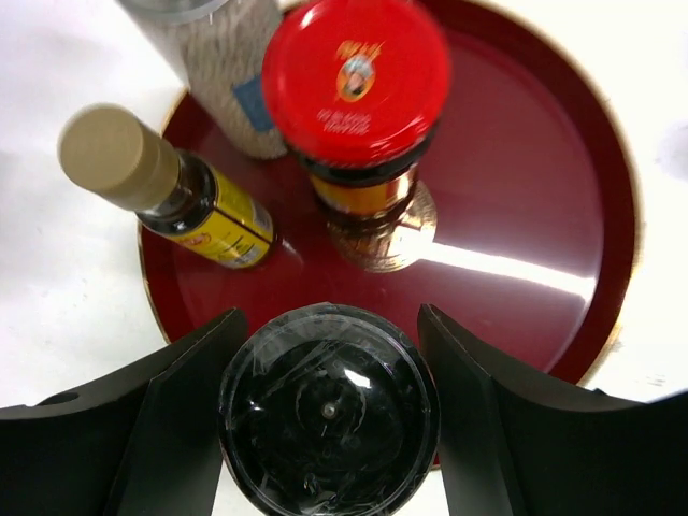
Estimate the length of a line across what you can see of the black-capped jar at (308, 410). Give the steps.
Actual span ≈ 5.7 cm
Endpoints: (219, 410), (438, 410)
Apparent span = 438 - 219 = 219 px
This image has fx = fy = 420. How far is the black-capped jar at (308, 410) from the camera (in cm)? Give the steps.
Depth = focal length × actual span / apparent span = 420 × 5.7 / 219 = 10.9 cm
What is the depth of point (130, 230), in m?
0.286
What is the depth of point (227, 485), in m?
0.262
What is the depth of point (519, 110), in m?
0.279
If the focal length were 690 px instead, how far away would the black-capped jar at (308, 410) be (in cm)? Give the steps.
Depth = focal length × actual span / apparent span = 690 × 5.7 / 219 = 18.0 cm
